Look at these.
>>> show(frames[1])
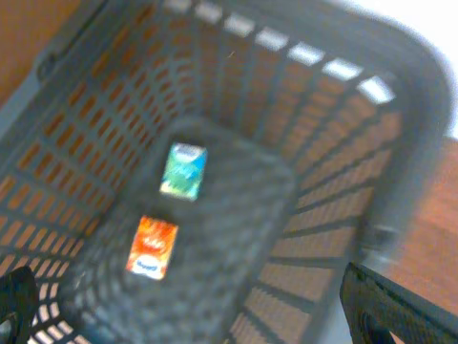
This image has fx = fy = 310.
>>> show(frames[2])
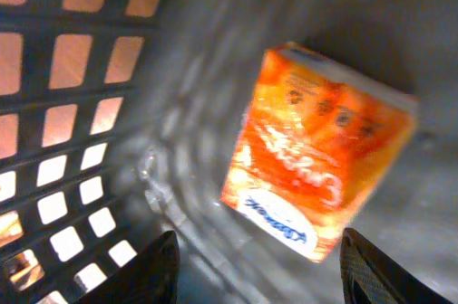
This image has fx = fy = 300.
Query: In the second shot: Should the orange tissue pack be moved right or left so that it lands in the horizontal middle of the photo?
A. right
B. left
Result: B
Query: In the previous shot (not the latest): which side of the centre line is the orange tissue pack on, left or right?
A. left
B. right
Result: A
